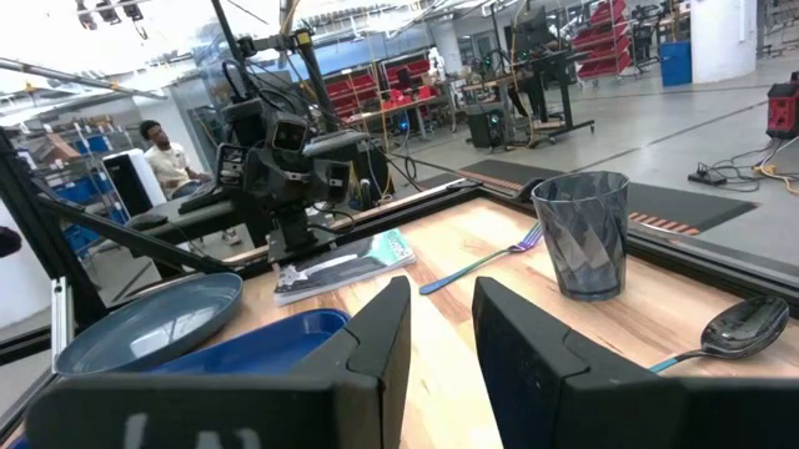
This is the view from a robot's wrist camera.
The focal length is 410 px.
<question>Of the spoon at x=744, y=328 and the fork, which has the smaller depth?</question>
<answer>The spoon.</answer>
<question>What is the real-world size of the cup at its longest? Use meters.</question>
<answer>0.132 m.</answer>
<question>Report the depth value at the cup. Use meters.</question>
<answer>0.381 m.</answer>
